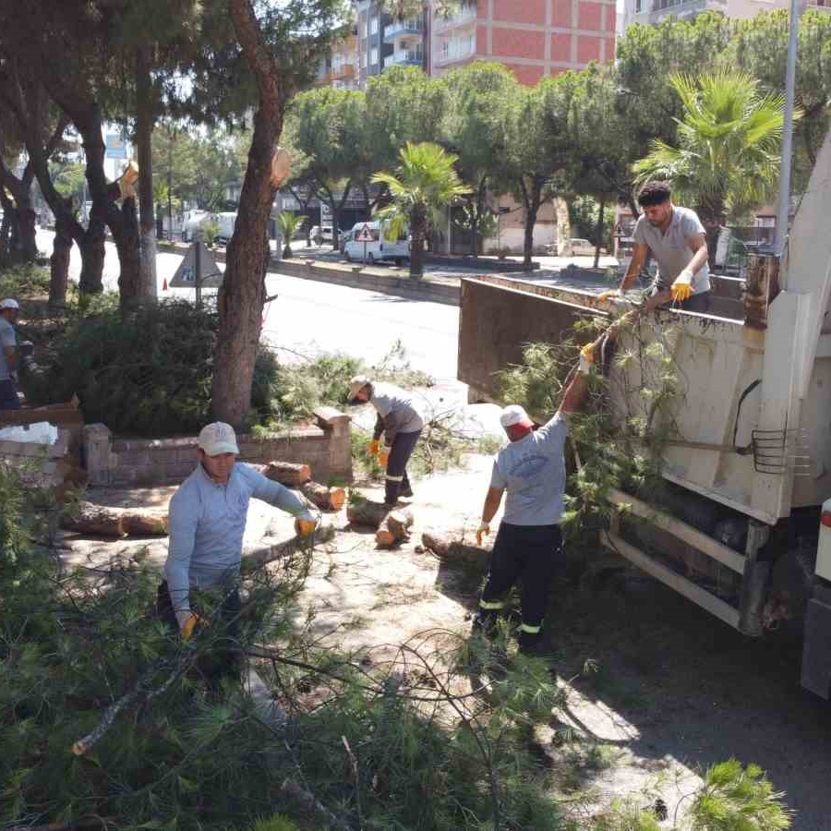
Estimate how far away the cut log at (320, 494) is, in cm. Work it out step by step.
Edges: (299, 488), (346, 498)
Actual span ≈ 39.0 cm
Apparent span = √((346 - 299)² + (498 - 488)²) = 48 px
Focal length ≈ 1150 px
Depth = focal length × actual span / apparent span = 1150 × 39.0 / 48 = 934.4 cm
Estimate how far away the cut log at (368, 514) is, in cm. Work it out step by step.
Edges: (345, 510), (385, 519)
Actual span ≈ 31.8 cm
Apparent span = √((385 - 345)² + (519 - 510)²) = 41 px
Depth = focal length × actual span / apparent span = 1150 × 31.8 / 41 = 892.0 cm
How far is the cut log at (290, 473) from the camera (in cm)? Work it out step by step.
Edges: (263, 471), (311, 477)
Actual span ≈ 39.8 cm
Apparent span = √((311 - 263)² + (477 - 471)²) = 48 px
Depth = focal length × actual span / apparent span = 1150 × 39.8 / 48 = 953.5 cm
